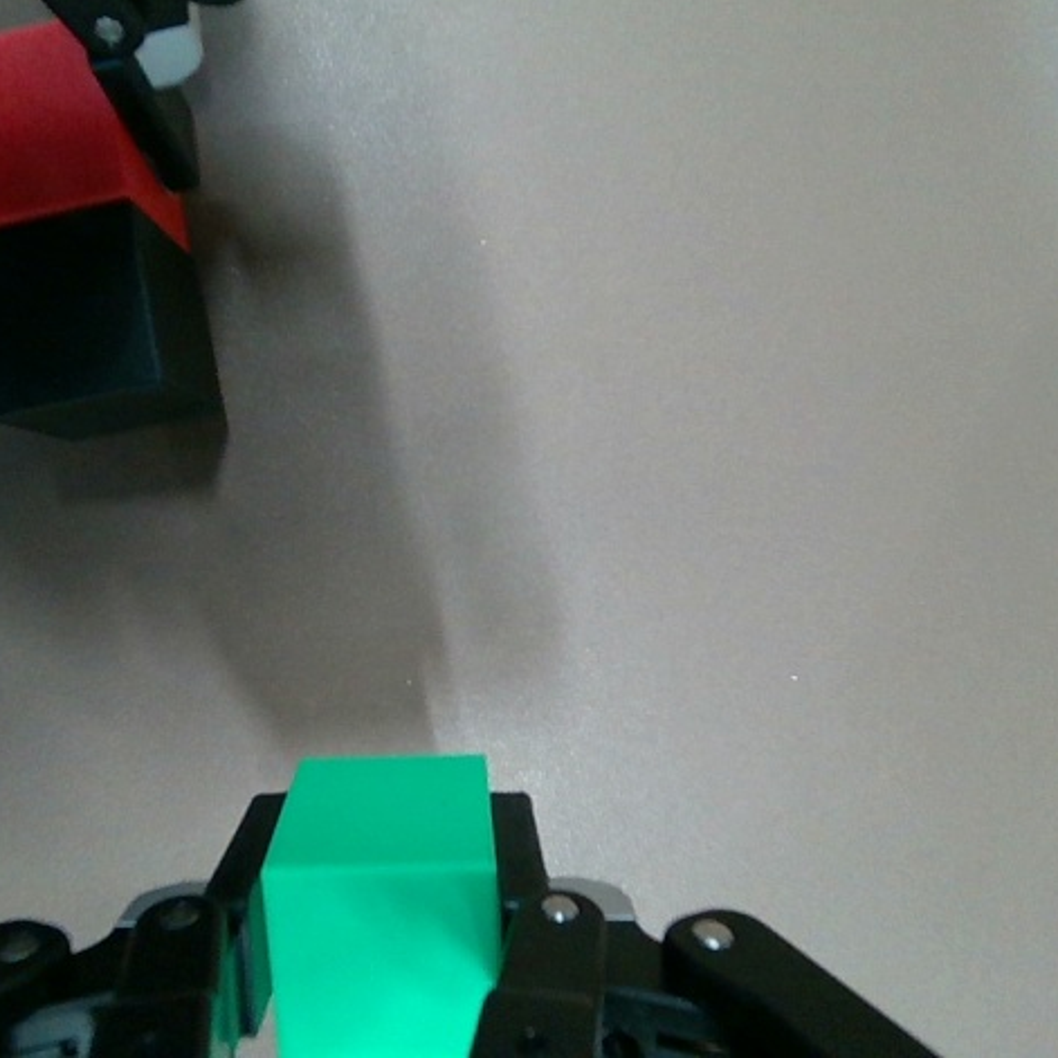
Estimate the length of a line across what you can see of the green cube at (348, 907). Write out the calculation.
Actual span ≈ 3.3 cm
Edge pixels: (266, 907), (497, 907)
Span in pixels = 497 - 266 = 231 px
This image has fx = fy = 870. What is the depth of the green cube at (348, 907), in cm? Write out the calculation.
Distance = focal length · actual span / span in pixels = 870 · 3.3 / 231 = 12.4 cm
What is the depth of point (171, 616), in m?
0.20
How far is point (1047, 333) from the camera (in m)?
0.22
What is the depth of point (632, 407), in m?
0.21
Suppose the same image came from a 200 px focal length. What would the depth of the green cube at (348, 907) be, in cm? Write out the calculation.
Distance = focal length · actual span / span in pixels = 200 · 3.3 / 231 = 2.9 cm
